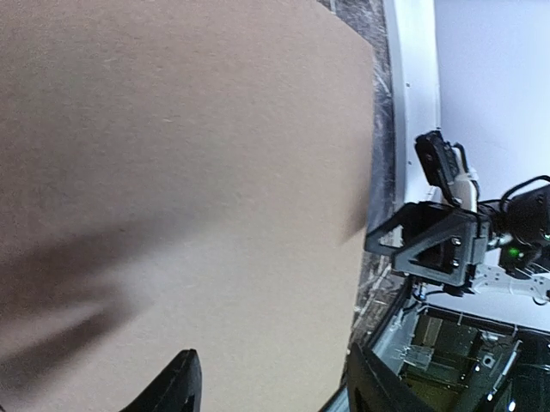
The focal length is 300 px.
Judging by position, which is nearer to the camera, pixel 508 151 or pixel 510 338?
pixel 508 151

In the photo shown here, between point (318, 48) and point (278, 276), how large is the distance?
0.153m

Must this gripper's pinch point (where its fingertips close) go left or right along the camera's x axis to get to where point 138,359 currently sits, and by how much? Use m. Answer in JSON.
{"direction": "left", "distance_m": 0.059}

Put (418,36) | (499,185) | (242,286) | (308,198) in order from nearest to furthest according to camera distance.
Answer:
(242,286) → (308,198) → (418,36) → (499,185)

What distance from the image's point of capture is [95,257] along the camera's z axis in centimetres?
9.1

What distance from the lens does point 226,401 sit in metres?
0.159

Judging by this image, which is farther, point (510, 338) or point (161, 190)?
point (510, 338)

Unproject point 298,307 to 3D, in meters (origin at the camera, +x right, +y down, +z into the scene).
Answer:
(0.023, 0.073, 0.206)

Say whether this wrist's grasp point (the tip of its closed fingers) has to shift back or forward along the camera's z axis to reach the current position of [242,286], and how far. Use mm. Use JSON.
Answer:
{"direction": "forward", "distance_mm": 62}

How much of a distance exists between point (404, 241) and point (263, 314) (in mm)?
200

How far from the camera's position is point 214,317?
142 mm

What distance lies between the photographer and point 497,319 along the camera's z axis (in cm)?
68.0

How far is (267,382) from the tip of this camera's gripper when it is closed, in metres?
0.126

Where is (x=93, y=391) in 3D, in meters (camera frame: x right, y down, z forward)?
(-0.073, 0.077, 0.091)

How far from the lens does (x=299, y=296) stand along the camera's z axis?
20.5cm

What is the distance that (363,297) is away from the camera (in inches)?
12.94

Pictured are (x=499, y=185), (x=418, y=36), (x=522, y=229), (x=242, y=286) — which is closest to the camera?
(x=242, y=286)

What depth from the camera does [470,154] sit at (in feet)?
2.191

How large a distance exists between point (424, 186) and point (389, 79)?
0.211m

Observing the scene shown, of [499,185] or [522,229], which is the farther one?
[499,185]

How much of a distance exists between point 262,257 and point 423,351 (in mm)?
940

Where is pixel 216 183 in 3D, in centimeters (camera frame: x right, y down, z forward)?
(-2.3, -1.1, 13.1)

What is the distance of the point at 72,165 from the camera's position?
0.266 ft

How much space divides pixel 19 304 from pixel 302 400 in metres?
0.271

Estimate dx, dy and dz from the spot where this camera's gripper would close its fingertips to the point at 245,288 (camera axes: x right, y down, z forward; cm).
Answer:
(-1.5, -0.9, 6.4)

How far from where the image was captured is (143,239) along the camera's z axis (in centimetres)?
10.6

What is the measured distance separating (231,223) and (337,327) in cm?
19.9
